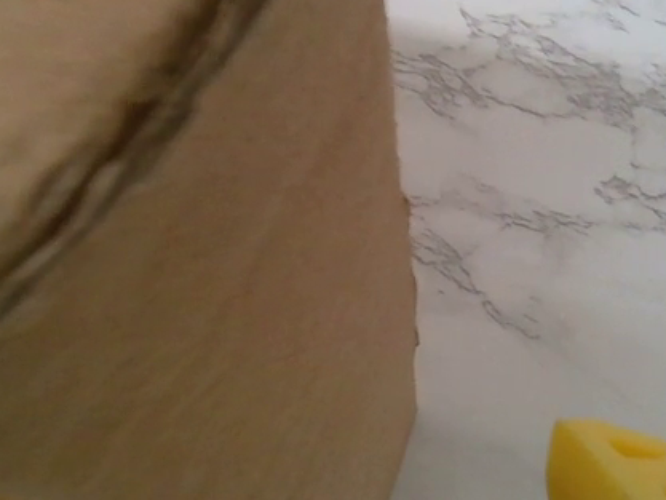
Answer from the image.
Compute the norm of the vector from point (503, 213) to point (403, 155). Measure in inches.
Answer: 1.7 inches
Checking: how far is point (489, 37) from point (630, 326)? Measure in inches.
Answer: 5.2 inches
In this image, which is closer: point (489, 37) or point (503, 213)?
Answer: point (503, 213)
